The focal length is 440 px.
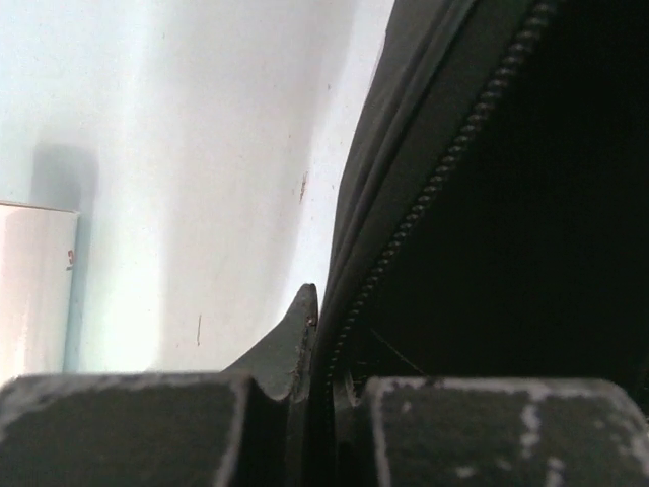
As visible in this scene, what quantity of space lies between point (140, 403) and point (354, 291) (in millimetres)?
50

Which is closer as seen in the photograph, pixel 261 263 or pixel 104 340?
pixel 261 263

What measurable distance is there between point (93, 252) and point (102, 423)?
15.32 inches

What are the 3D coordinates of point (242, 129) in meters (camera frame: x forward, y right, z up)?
(0.348, -0.065, 0.091)

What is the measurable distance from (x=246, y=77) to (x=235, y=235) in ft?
0.416

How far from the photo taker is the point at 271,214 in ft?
1.115

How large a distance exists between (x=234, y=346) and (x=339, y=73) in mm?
226

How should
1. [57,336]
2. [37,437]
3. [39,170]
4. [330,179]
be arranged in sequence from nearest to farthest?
[37,437] < [330,179] < [57,336] < [39,170]

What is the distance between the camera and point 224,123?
35.1cm

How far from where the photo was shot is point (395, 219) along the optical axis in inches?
2.97

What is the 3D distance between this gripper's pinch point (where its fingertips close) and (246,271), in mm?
203

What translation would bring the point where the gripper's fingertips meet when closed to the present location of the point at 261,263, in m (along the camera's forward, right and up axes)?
(0.191, -0.049, 0.003)

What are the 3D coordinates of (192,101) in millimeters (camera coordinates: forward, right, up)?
(359, -109, 116)

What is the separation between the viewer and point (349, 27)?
33.0 cm

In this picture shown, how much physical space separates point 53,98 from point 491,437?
1.523 ft

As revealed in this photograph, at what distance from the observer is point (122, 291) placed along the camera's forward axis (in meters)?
0.368

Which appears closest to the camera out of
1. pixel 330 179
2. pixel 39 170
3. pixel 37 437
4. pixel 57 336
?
pixel 37 437

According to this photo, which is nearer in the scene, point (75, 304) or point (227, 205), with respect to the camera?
point (227, 205)

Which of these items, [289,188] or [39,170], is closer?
[289,188]

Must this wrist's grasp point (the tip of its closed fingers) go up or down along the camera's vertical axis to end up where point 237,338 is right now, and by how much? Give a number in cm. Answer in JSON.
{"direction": "down", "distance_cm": 5.6}

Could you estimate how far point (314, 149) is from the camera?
333 mm

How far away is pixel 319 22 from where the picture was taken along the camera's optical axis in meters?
0.336

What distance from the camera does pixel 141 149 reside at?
0.368 m

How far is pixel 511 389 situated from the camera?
0.033m

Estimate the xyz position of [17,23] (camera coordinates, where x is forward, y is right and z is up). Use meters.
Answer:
(0.403, -0.284, 0.203)

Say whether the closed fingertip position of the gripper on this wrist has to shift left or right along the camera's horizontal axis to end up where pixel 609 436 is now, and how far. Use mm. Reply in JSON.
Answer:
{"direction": "right", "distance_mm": 21}

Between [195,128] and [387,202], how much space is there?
1.037ft
